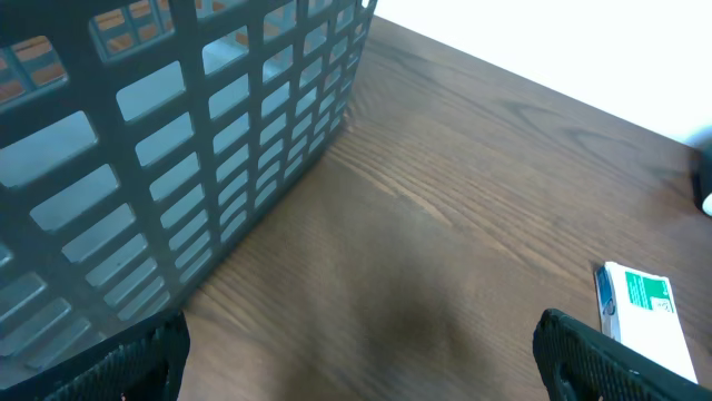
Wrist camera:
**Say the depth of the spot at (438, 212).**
35.4 cm

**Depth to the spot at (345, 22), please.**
23.2 cm

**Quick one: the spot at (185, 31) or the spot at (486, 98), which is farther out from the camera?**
The spot at (486, 98)

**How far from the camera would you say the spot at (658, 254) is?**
36.7 cm

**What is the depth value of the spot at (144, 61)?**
11.2 cm

